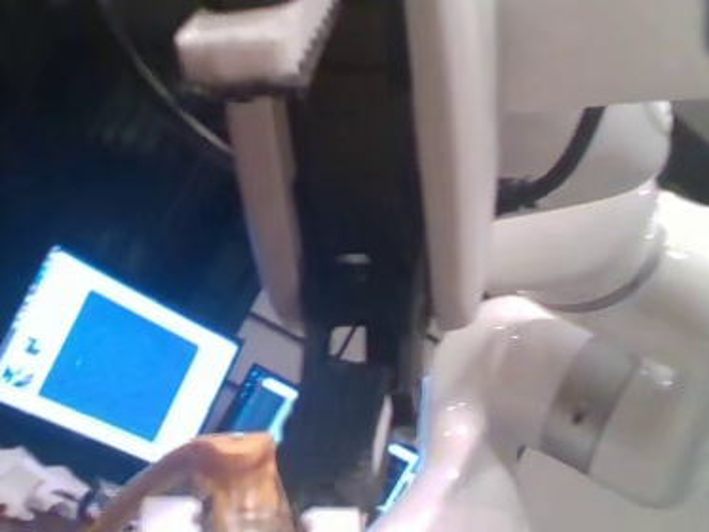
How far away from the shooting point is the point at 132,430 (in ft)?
6.445

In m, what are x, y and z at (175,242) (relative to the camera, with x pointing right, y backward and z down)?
(-0.469, -3.021, -0.063)

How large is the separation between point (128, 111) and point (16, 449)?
1336 millimetres

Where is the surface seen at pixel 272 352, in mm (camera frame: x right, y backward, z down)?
(-183, -2591, 194)

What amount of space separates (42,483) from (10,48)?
1464 millimetres

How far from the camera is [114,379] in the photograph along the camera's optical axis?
195.0cm

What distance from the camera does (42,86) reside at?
9.562 ft

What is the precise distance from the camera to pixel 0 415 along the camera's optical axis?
6.186 ft

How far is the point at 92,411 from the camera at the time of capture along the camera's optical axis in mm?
1924

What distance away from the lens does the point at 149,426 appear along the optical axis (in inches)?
78.06

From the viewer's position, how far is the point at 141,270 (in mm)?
2977

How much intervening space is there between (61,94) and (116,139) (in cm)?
18.1

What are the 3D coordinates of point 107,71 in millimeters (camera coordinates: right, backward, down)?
(-642, -2983, -507)

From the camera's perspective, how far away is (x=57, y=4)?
292.7 cm

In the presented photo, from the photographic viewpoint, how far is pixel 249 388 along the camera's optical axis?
7.061 ft
